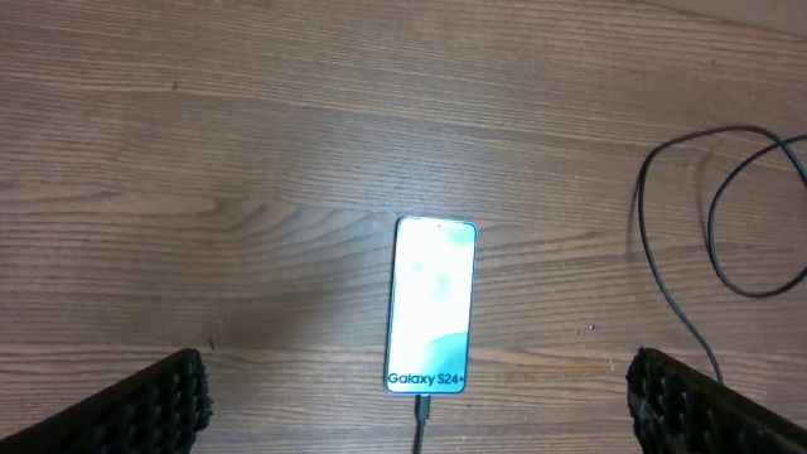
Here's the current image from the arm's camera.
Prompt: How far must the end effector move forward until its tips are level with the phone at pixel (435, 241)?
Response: 26.0 centimetres ahead.

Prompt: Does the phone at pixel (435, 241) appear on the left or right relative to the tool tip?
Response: I'd say right.

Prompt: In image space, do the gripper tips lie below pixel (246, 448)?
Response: No.

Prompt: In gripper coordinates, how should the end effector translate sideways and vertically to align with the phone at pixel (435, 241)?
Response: Shift 2.8 centimetres right and 10.4 centimetres down.

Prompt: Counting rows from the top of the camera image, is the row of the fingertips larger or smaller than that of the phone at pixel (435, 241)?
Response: The row number is larger for the fingertips.

